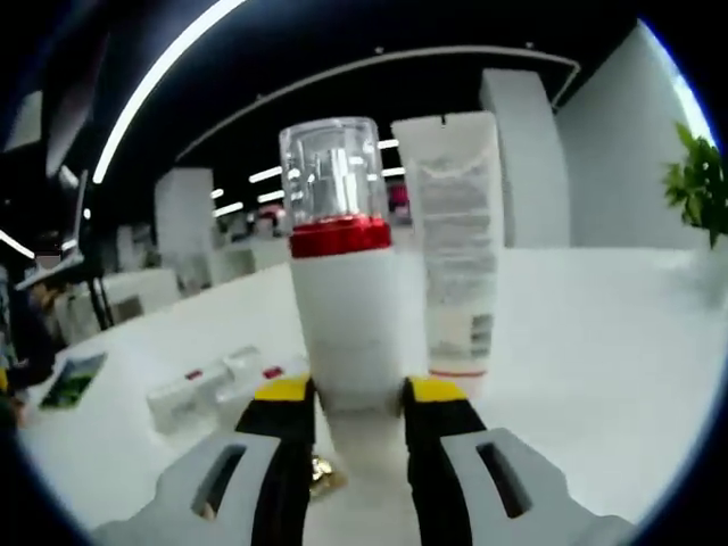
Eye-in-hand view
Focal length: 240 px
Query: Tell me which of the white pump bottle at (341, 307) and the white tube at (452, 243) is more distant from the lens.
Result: the white tube
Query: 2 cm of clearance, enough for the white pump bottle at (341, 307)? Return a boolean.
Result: false
